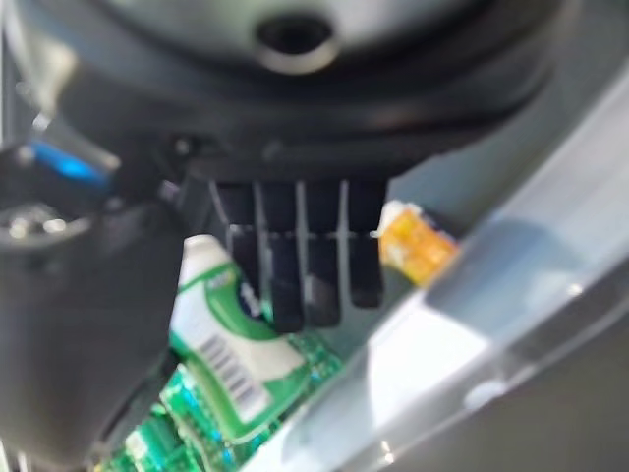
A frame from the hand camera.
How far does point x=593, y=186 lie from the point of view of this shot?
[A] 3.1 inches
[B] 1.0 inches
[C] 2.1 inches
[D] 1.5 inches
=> [A] 3.1 inches
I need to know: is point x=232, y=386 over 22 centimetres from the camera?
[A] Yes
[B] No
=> [B] No
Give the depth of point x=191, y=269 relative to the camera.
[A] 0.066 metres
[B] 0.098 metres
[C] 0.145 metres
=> [B] 0.098 metres
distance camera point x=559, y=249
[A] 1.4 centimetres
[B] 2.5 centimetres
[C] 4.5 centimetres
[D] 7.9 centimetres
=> [D] 7.9 centimetres
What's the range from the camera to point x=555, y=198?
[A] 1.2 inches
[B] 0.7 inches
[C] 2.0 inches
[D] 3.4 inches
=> [D] 3.4 inches
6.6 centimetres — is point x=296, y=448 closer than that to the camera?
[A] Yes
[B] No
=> [B] No
